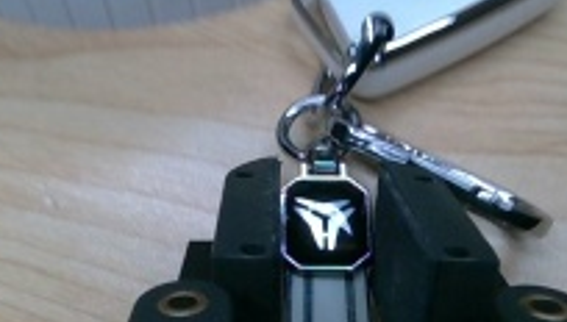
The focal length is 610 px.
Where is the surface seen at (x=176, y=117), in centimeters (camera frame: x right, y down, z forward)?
(-2.4, -1.0, 13.8)

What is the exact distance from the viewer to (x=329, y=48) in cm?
13.6

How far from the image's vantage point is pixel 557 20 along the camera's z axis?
15.3cm

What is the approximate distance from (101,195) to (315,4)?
0.07 metres

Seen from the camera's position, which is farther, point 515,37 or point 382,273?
point 515,37

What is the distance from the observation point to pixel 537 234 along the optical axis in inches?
4.71

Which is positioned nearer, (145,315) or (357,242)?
(145,315)

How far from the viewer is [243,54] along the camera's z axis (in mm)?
148

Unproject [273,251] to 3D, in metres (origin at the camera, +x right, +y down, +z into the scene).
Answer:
(-0.001, 0.012, 0.078)

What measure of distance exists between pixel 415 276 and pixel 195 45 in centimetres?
9.2

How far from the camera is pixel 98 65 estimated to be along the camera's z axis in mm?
147

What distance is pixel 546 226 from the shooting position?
0.392ft

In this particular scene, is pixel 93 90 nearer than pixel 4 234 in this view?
No

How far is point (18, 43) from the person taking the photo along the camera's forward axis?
0.497 ft

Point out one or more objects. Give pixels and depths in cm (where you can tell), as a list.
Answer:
- silver clasp [443, 173]
- black-and-silver keychain strap [329, 317]: 8.9 cm

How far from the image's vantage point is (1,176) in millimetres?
130

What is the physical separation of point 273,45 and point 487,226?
6.6cm
